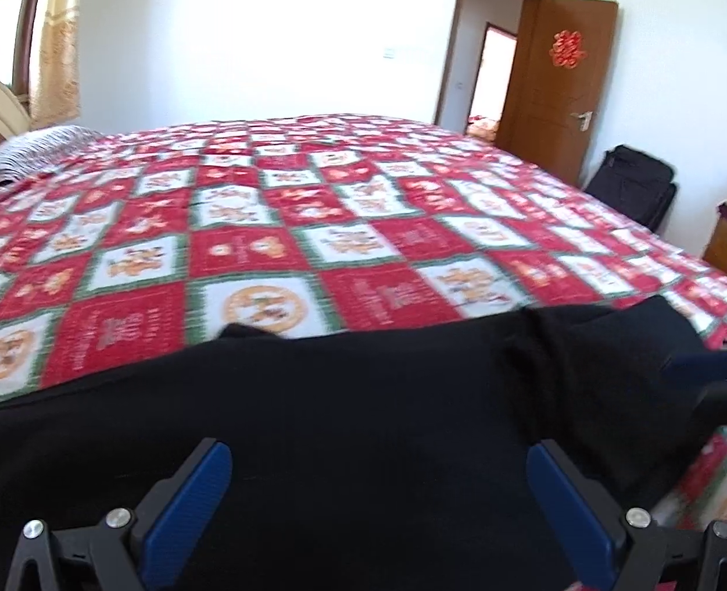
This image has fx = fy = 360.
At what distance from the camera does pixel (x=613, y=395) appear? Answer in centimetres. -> 16.5
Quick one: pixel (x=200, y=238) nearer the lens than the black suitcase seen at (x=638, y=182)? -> Yes.
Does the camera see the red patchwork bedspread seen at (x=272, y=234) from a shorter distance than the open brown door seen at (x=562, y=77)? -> Yes.
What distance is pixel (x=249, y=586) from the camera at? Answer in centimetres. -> 8.4
